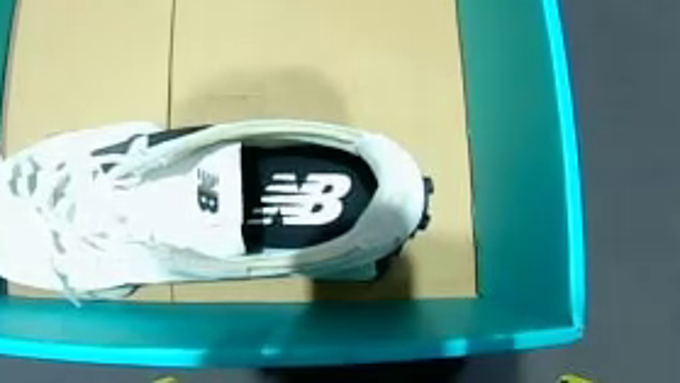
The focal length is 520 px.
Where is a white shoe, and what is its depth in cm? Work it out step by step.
Pixel: (191, 206)
Edges: (190, 128), (202, 281)
Size in the image = √((202 − 190)² + (281 − 128)²) = 153 px
Real size ≈ 7.3 cm
Distance from the camera = focal length × real size ÷ size in the image = 520 × 7.3 ÷ 153 = 24.8 cm
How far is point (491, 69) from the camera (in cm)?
30.9
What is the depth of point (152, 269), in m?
0.236
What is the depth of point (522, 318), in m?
0.250
